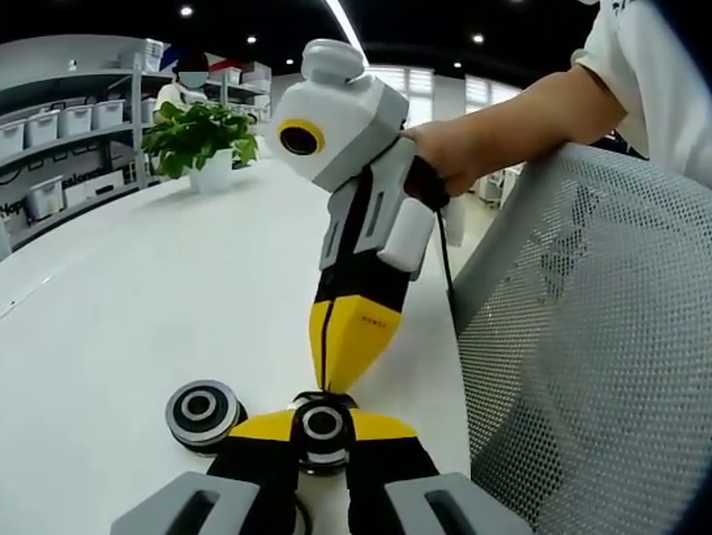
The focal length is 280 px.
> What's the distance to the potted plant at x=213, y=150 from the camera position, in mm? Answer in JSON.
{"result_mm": 645}
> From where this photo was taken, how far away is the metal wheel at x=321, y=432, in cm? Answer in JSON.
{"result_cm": 11.3}
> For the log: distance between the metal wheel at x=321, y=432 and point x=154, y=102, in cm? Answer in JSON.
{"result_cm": 291.4}
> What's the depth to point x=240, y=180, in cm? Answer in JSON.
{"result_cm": 90.4}
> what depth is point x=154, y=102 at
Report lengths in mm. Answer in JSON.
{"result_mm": 1696}
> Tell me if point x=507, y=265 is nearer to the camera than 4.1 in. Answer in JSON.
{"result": false}
